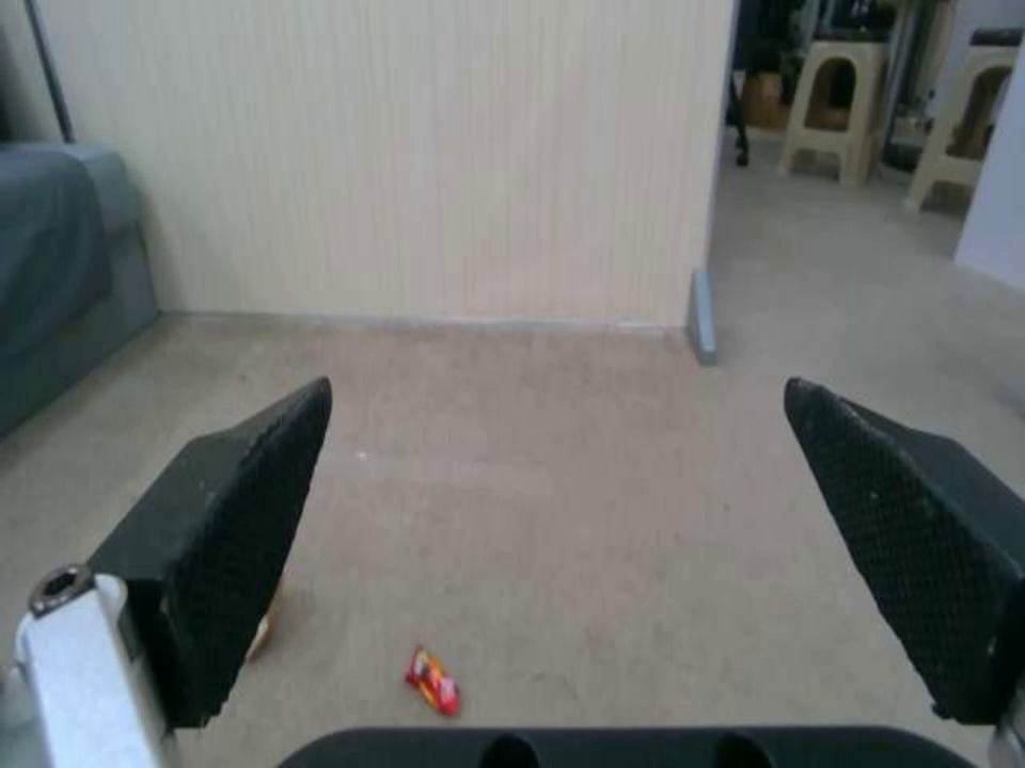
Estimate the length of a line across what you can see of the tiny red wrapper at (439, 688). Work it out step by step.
True size ≈ 6.7 cm
Edges: (411, 659), (459, 709)
Size in the image = √((459 − 411)² + (709 − 659)²) = 69 px
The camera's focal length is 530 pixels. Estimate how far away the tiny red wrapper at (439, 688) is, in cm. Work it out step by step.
Distance = focal length × true size / size in the image = 530 × 6.7 / 69 = 51.5 cm
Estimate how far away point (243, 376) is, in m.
1.00
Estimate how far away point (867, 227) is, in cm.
182.2
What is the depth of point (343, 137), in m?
1.06
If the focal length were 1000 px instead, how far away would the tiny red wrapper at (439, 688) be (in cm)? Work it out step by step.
Distance = focal length × true size / size in the image = 1000 × 6.7 / 69 = 97.1 cm
